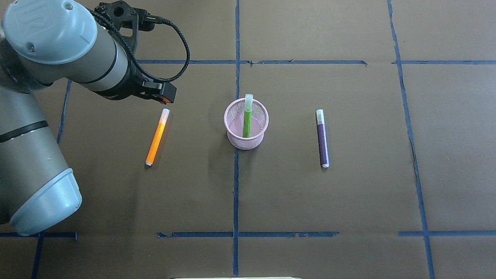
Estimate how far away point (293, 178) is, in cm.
79.8
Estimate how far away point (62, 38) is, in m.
0.356
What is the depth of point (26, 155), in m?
0.386
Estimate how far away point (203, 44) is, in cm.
91.3
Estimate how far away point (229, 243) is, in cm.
75.1
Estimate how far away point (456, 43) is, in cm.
92.4
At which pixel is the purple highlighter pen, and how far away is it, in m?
(320, 113), 0.853 m
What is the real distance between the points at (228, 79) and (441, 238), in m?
0.576
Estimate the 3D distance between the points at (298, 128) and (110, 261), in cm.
48.3
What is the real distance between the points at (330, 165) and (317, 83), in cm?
20.0
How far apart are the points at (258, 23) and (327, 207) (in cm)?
48.0
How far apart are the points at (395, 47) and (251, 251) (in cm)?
59.9
